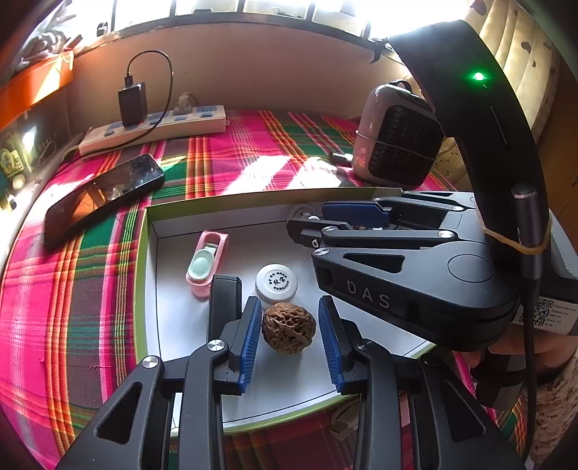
Report the depth value at the spot at (193, 221). Answer in a sentence.
The depth at the spot at (193, 221) is 16.1 centimetres.
Of the spot at (208, 252) and the spot at (356, 363), which is a longer way from the camera? Answer in a sentence.
Ranking the spot at (208, 252) and the spot at (356, 363) by depth, the farther comes out as the spot at (208, 252).
Can you tell how much farther the camera is from the spot at (201, 88) than from the spot at (182, 203)? Answer in a sentence.
The difference in camera distance, the spot at (201, 88) minus the spot at (182, 203), is 19.8 centimetres.
Assess if the spot at (208, 414) is at a larger distance from the camera than the spot at (256, 130). Return a boolean.
False
Give me the direct distance from the spot at (193, 221) to the spot at (208, 414). Answer in a sentence.
In the real scene, the spot at (193, 221) and the spot at (208, 414) are separated by 14.3 centimetres, point to point.
I need the actual distance from the spot at (182, 203) to the spot at (208, 252), not the on-screen one. Answer in a sentence.
Measured point to point, the spot at (182, 203) and the spot at (208, 252) are 4.4 centimetres apart.
